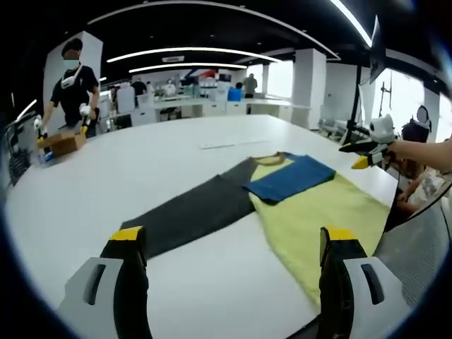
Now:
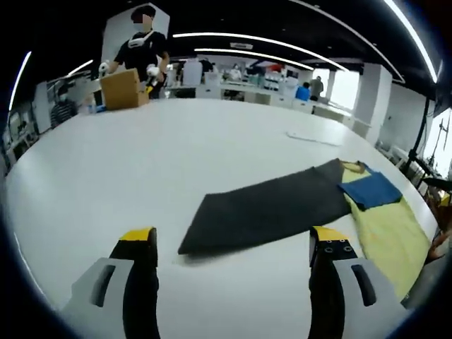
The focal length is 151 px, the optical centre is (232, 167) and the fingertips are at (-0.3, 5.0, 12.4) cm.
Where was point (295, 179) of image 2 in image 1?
[196, 193]
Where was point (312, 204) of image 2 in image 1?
[211, 213]
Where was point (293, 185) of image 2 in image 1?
[193, 199]
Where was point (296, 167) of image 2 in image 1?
[204, 178]
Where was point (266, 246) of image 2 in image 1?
[167, 257]
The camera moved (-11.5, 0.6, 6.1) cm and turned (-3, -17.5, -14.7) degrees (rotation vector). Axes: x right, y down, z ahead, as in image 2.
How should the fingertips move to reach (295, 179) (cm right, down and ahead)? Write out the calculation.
Match in image 1: (196, 193)
Lens distortion: too large to triangulate
Depth by eye: about 28.6 cm
Right of the camera: about 12.9 cm
Down from the camera: about 2.5 cm
Offset = (right, down, depth) - fingertips = (12.9, 2.5, 28.6) - (-0.3, 5.0, 12.4) = (13.2, -2.5, 16.2) cm
Is that point where the fingertips would close? no
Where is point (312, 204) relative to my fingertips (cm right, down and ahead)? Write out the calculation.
Match in image 1: (211, 213)
Lens distortion: too large to triangulate
Depth by eye: about 23.1 cm
Right of the camera: about 14.1 cm
Down from the camera: about 6.5 cm
Offset = (right, down, depth) - fingertips = (14.1, 6.5, 23.1) - (-0.3, 5.0, 12.4) = (14.4, 1.5, 10.7) cm
Is that point where the fingertips would close? no
